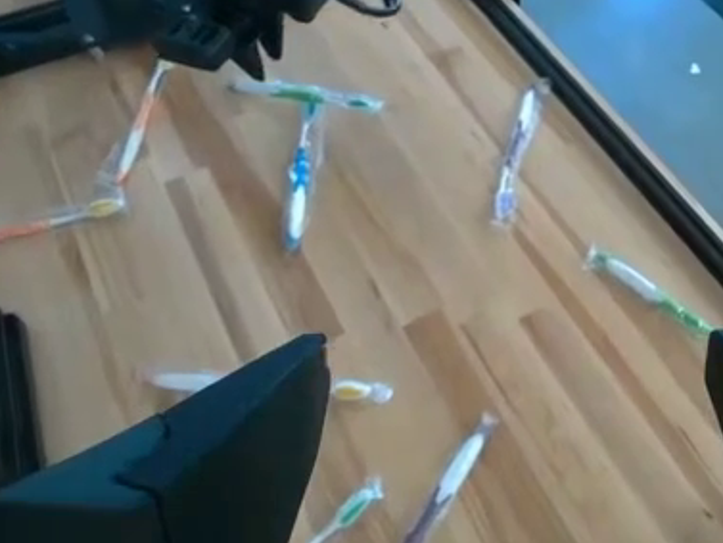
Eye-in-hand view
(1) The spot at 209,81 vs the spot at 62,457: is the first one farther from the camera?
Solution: Yes.
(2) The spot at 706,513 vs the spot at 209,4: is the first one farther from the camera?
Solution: No.
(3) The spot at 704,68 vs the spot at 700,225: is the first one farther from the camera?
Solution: Yes.
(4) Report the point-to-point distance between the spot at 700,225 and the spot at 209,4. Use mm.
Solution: 474 millimeters.
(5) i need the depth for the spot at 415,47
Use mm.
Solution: 706 millimeters.
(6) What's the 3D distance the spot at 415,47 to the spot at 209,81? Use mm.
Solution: 230 millimeters.
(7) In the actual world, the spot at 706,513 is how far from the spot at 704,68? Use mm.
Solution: 1789 millimeters.
